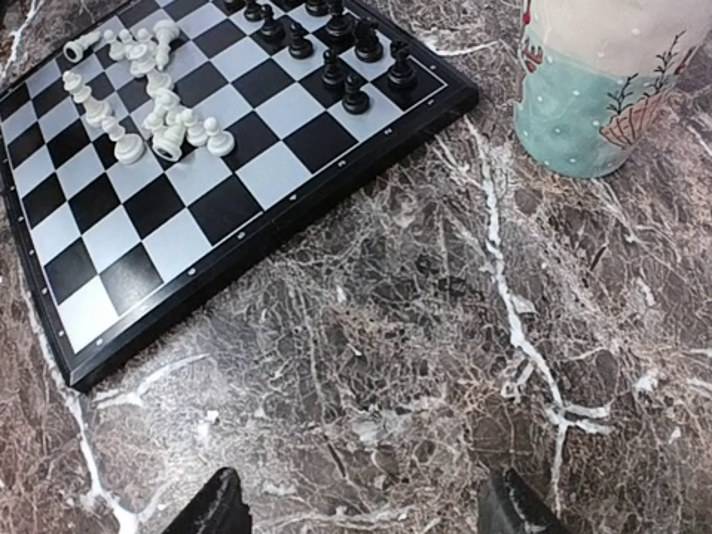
A string stretched from the spot at 5,2 to the spot at 107,320 would measure 0.478 m.
The actual distance between the spot at 473,409 and the spot at 240,81 is close to 0.235 m.
Taking depth into account, the spot at 381,272 and the spot at 211,164 are 0.114 m apart.
Checking the spot at 107,320 against the spot at 240,81, the farther from the camera turns out to be the spot at 240,81.
The camera is separated from the spot at 338,158 by 0.269 m.
The photo places the spot at 473,409 at a depth of 0.225 m.
The range from the camera to the spot at 381,272 is 0.258 m.
